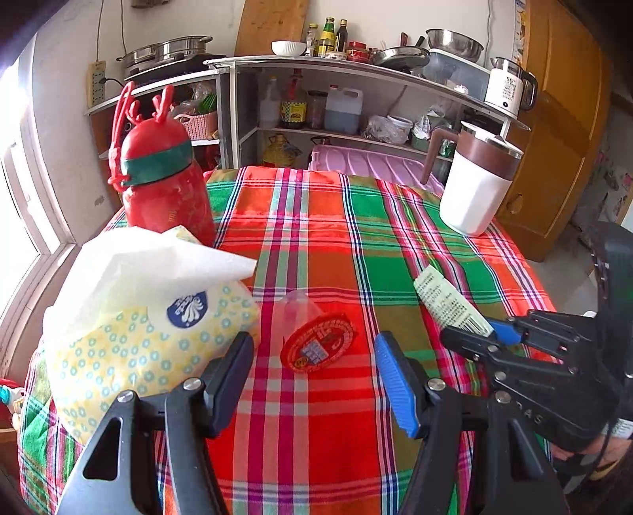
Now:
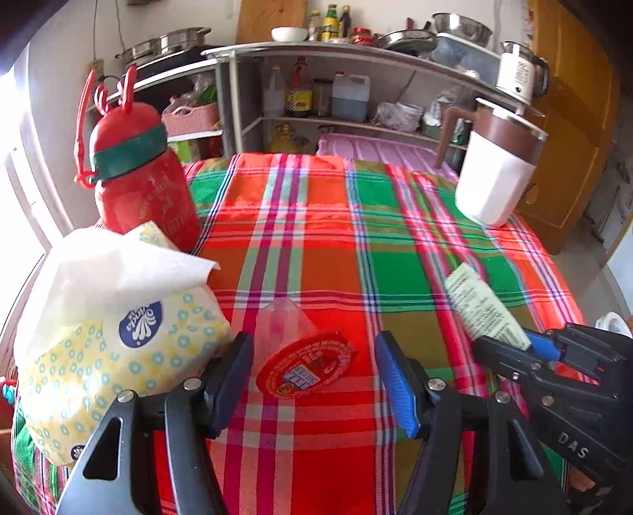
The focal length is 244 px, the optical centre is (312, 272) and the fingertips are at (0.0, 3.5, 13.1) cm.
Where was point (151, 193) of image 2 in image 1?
[180, 199]
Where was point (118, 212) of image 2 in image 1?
[146, 215]
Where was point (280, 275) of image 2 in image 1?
[290, 274]
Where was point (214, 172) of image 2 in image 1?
[223, 183]
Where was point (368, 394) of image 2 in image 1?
[366, 369]
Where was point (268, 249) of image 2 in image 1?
[277, 253]
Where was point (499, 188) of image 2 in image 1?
[478, 201]
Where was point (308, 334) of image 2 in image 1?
[322, 314]
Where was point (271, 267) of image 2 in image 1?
[282, 268]
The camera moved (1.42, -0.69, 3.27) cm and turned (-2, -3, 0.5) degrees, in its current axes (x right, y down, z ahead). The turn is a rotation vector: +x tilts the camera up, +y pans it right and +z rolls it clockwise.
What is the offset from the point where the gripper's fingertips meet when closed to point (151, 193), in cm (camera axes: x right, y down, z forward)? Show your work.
Match in image 1: (180, 199)
Lens distortion: too large to triangulate
Depth by eye ~ 13.4 cm
Right of the camera ~ -11.1 cm
Down from the camera ~ -5.4 cm
From the fingertips = (right, down, depth) - fingertips = (-11.1, -5.4, 13.4) - (0.0, 3.5, 13.1) = (-11.1, -8.9, 0.3) cm
Would the fingertips close on that exact spot? no
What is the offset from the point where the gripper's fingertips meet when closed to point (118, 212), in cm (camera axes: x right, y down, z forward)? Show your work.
Match in image 1: (146, 215)
Lens distortion: too large to triangulate
Depth by eye ~ 12.4 cm
Right of the camera ~ -13.3 cm
Down from the camera ~ -4.1 cm
From the fingertips = (right, down, depth) - fingertips = (-13.3, -4.1, 12.4) - (0.0, 3.5, 13.1) = (-13.3, -7.6, -0.7) cm
Would the fingertips close on that exact spot? no
